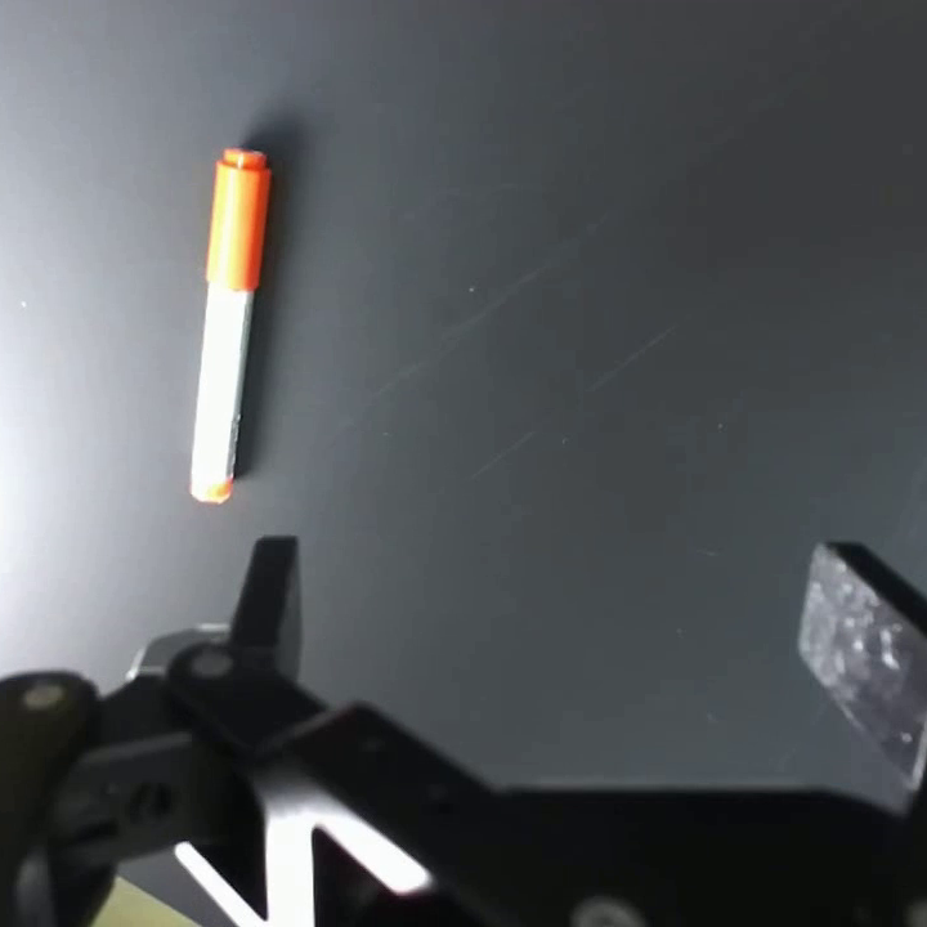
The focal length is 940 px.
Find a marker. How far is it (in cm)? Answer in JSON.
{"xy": [242, 169], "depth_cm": 33.8}
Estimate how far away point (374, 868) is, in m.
0.083
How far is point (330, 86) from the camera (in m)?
0.344
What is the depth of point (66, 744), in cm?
9.9
